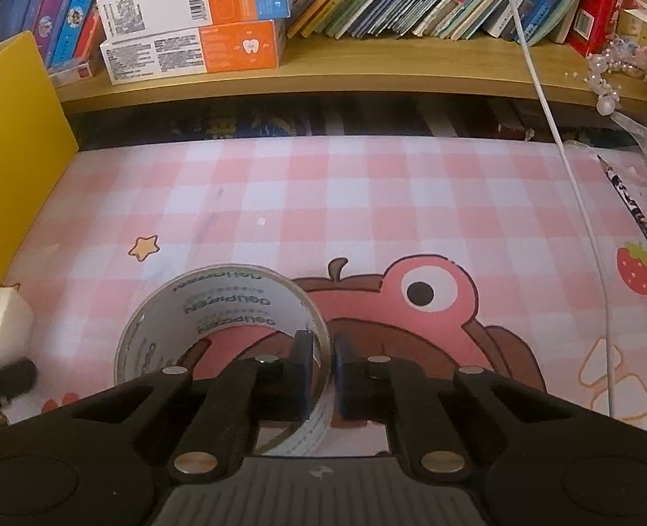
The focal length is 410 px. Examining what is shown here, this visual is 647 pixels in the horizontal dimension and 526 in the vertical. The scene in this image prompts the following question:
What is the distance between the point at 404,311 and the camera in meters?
0.204

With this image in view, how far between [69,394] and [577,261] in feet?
0.947

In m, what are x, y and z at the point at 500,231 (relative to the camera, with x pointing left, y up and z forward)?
(-0.104, 0.017, 0.233)

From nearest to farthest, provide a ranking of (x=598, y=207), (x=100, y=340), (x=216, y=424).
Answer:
(x=216, y=424), (x=100, y=340), (x=598, y=207)

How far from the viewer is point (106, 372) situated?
0.619ft

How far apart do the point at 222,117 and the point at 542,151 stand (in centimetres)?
31.9

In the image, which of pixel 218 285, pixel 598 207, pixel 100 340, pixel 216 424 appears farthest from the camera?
pixel 598 207

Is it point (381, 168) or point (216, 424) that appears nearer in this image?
point (216, 424)

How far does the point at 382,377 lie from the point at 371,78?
0.248 m

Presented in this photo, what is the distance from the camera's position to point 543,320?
0.195 meters

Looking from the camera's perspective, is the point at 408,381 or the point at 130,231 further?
the point at 130,231

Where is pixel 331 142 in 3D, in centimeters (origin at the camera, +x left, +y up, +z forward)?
(-0.6, 8.6, 29.3)

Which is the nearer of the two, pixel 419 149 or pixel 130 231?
pixel 130 231

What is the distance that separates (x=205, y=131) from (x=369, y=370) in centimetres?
37.3

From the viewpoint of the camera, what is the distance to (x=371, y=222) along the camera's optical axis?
243 millimetres

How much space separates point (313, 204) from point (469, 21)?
0.220 meters

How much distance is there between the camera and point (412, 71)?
28.3cm

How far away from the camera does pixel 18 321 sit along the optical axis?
18.8cm

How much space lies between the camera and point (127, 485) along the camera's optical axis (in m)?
0.050

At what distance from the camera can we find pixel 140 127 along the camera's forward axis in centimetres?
36.3

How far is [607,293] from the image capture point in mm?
199

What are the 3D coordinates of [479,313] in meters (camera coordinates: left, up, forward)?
(-0.078, -0.026, 0.201)

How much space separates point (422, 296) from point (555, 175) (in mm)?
148
